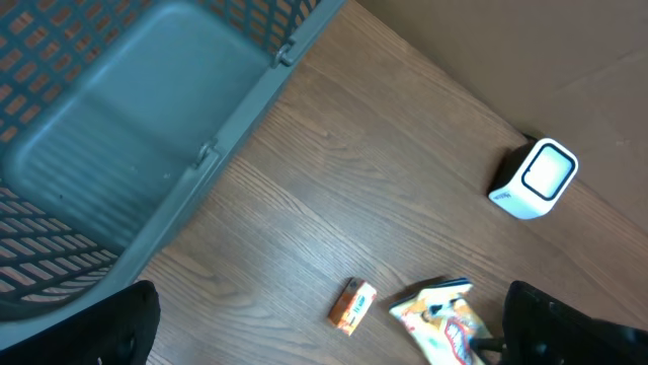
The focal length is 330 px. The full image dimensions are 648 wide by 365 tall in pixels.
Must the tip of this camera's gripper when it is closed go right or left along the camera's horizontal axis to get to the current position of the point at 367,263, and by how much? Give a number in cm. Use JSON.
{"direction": "right", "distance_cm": 6.7}

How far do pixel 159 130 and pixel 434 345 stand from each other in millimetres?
508

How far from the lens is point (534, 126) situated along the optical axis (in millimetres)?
630

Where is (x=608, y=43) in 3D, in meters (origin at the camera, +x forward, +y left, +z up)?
(0.450, -0.390, 0.194)

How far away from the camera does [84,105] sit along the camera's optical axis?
448mm

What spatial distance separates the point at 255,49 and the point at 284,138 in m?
0.146

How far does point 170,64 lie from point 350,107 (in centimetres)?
29.3

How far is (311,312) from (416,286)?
7.08 inches

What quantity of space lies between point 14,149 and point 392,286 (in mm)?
556

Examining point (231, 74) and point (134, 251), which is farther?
point (231, 74)

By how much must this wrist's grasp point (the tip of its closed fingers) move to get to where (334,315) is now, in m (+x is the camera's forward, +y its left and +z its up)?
(0.394, -0.014, -0.163)

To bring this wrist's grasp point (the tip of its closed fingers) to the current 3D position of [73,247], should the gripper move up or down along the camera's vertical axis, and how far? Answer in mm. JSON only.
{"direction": "down", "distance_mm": 35}

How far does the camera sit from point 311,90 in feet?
1.853

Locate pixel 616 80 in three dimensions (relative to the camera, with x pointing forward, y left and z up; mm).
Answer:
(482, -429, 152)

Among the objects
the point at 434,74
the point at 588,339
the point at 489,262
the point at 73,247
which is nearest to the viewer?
the point at 588,339

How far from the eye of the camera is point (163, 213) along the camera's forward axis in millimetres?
214

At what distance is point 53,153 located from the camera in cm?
42.8

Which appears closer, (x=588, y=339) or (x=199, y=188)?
(x=588, y=339)

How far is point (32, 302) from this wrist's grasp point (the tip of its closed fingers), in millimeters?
249

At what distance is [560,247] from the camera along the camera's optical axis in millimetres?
625

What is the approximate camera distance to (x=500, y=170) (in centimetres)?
62.3

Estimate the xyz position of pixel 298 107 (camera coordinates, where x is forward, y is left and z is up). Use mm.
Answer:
(553, 47, 127)

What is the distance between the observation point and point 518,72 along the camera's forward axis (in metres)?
0.561

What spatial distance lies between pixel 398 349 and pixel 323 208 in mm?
251

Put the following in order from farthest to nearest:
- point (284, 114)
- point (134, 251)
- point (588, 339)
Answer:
point (284, 114) > point (134, 251) > point (588, 339)

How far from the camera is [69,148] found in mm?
435
